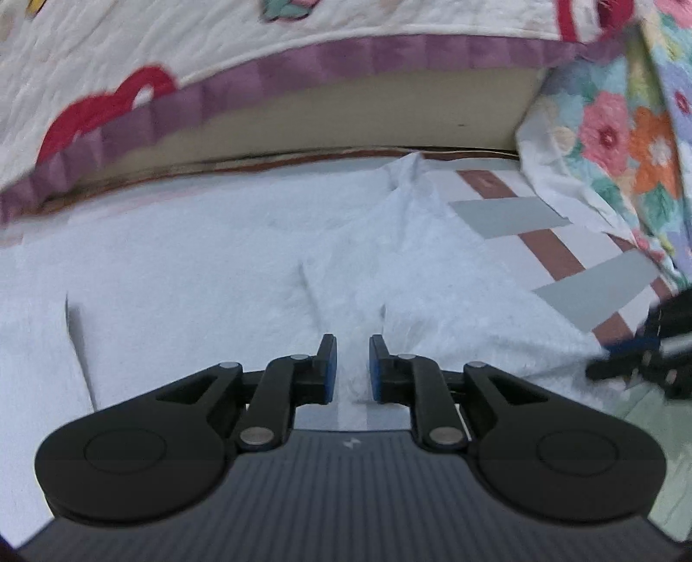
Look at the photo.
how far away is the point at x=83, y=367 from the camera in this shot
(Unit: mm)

141 millimeters

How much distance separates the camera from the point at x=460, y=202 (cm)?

31.4 centimeters

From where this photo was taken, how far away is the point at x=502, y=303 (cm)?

21.1 centimeters

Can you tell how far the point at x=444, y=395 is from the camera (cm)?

7.9 centimeters

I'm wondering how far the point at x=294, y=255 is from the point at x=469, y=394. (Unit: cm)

17.0 centimeters

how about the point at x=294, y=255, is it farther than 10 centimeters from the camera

Yes

